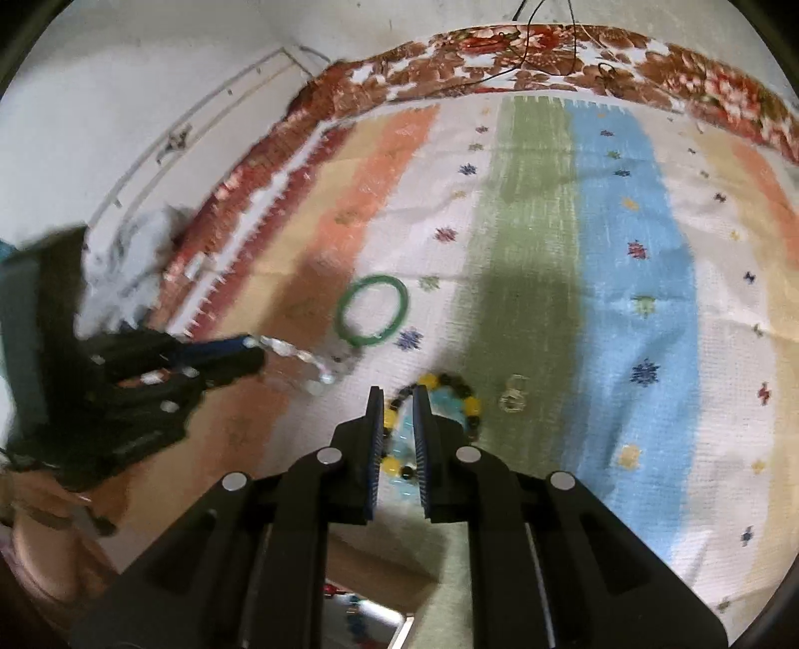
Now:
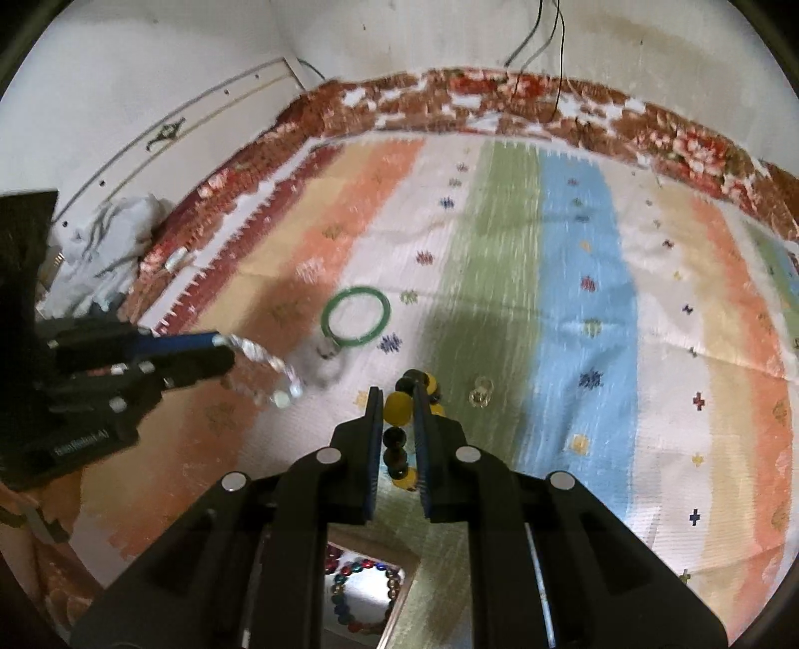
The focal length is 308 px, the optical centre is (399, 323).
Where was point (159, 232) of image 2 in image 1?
[180, 240]
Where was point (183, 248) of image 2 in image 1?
[201, 254]
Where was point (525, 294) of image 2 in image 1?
[564, 268]
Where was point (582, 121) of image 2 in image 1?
[606, 67]
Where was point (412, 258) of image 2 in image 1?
[431, 236]
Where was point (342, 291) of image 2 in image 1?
[358, 282]
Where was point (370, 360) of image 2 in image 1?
[388, 360]
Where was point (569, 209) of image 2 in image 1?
[606, 163]
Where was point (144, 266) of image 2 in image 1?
[168, 277]
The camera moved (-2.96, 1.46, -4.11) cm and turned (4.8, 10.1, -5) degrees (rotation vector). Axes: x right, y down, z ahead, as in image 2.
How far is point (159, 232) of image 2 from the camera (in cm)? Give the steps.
Match in image 1: (180, 240)
Lens distortion: too large to triangulate
Depth by eye ≈ 53.2 cm
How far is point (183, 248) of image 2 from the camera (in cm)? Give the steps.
Match in image 1: (201, 254)
Lens distortion: too large to triangulate
Depth by eye ≈ 45.6 cm
